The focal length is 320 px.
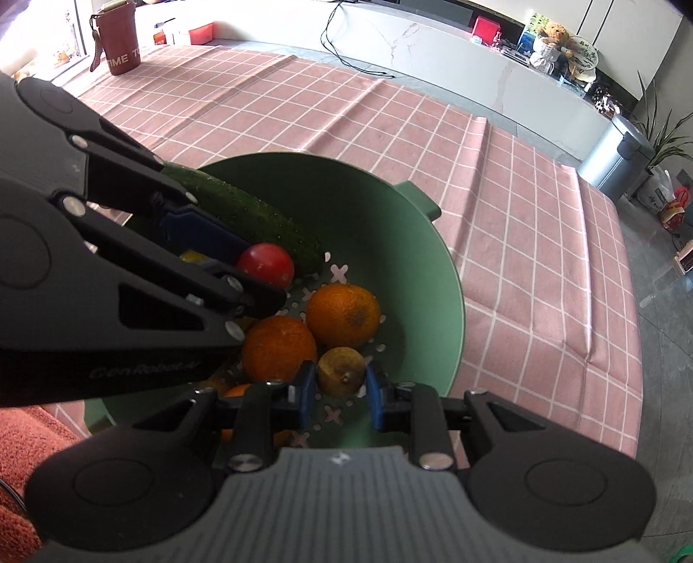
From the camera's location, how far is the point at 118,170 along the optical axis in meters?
0.09

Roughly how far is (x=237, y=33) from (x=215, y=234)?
6.683 feet

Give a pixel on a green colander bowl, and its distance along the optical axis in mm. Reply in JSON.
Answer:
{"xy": [433, 277], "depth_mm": 178}

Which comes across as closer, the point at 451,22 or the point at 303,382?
the point at 303,382

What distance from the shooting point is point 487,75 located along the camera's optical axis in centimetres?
116.6

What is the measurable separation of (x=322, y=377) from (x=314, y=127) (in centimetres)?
30.6

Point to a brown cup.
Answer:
[121, 39]

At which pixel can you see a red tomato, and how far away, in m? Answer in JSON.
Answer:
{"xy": [265, 264], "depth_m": 0.149}

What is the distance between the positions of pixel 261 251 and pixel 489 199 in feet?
0.90

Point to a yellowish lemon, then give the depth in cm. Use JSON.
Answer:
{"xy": [339, 370], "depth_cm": 13.8}

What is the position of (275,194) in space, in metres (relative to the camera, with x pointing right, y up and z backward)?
(-0.044, 0.065, -0.209)

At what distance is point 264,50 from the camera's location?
4.440ft

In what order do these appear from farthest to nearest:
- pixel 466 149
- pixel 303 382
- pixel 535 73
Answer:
pixel 535 73 → pixel 466 149 → pixel 303 382

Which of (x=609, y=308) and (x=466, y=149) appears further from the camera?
(x=466, y=149)

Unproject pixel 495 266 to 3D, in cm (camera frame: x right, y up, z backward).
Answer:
(14.1, 2.3, -27.4)

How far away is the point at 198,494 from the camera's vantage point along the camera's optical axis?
0.144 feet

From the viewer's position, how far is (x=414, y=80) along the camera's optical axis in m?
1.32

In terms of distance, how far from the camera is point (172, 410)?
0.07 m

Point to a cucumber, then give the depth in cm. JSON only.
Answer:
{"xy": [260, 217], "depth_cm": 18.4}

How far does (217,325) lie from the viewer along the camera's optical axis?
8.1 centimetres

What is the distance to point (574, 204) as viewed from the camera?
352 mm

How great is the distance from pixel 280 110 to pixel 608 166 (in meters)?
1.35
